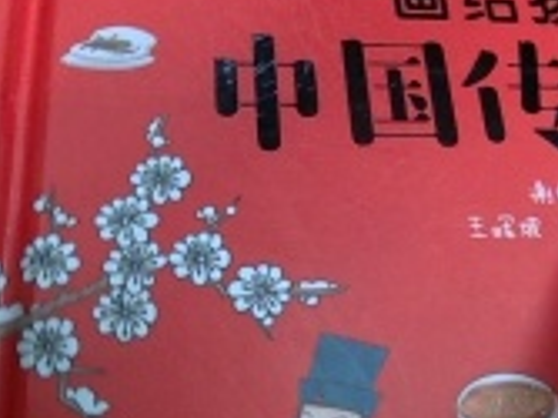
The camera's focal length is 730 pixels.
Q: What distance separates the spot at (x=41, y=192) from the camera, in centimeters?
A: Close to 8.8 centimeters.
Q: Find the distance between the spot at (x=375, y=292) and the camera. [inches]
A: I'd estimate 3.5 inches.
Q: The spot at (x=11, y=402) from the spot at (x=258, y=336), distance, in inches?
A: roughly 1.1 inches
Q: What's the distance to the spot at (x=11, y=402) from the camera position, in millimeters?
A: Depth: 81 millimeters.
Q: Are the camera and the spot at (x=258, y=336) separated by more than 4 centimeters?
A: yes
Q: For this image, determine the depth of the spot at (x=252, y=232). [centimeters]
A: Around 8.8 centimeters.
